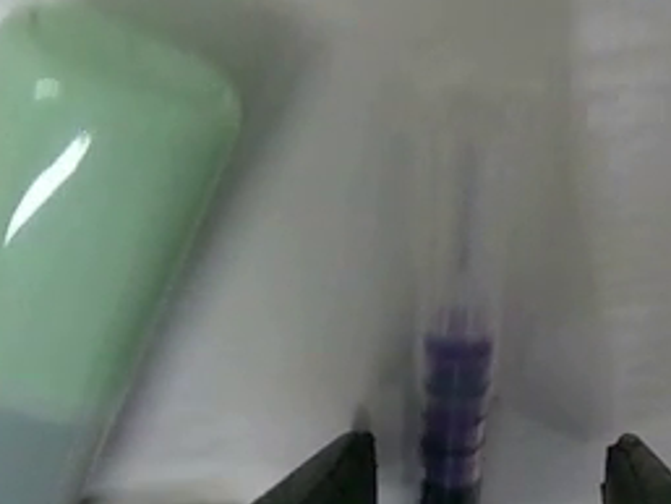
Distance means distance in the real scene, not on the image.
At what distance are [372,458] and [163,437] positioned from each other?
0.03m

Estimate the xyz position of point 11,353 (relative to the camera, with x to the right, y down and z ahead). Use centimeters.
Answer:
(-3.4, 1.1, 11.8)

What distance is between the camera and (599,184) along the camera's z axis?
124 millimetres

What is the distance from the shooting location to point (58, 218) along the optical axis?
0.11m

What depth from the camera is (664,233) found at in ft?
0.42

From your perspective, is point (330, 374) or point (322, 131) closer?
point (322, 131)

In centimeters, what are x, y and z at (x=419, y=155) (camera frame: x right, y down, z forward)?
(1.0, -1.1, 12.3)

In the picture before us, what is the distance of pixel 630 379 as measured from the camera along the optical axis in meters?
0.14

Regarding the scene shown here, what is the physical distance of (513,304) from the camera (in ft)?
0.44

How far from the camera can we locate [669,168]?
12.3cm

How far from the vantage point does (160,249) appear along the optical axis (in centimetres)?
11.1

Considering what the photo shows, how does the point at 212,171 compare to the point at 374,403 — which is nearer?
the point at 212,171

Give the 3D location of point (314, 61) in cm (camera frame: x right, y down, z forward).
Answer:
(-0.2, -2.1, 11.6)

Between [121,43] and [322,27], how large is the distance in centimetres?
2.2

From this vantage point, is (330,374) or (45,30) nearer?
(45,30)

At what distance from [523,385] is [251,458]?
40 mm

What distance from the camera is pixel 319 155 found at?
0.12m

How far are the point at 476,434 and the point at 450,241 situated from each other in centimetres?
2.9

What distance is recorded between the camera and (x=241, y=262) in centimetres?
13.1

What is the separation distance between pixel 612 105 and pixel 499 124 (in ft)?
0.04

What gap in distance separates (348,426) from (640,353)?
43mm
